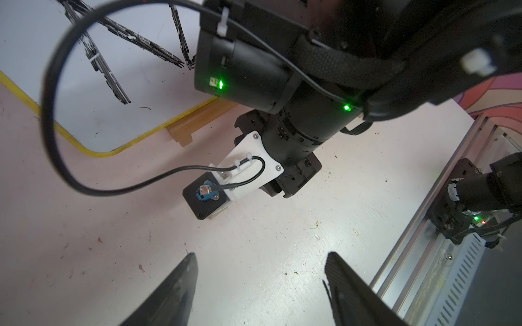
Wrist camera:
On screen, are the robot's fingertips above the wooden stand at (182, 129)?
No.
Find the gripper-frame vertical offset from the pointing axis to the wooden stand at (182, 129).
Up by 0.9 cm.
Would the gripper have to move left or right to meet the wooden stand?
Left.
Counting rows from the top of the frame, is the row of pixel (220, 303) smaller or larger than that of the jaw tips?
Larger.
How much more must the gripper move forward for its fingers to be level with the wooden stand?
18.2 cm.
